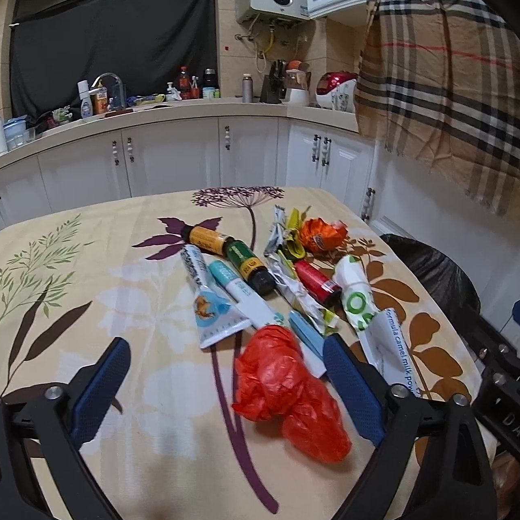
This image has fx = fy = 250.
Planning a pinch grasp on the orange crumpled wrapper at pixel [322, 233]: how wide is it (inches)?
1.6 in.
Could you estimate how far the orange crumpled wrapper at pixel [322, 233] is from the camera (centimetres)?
26.3 cm.
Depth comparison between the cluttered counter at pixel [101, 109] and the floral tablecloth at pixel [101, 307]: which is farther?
The cluttered counter.
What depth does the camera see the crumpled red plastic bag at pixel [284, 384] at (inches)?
4.7 in.
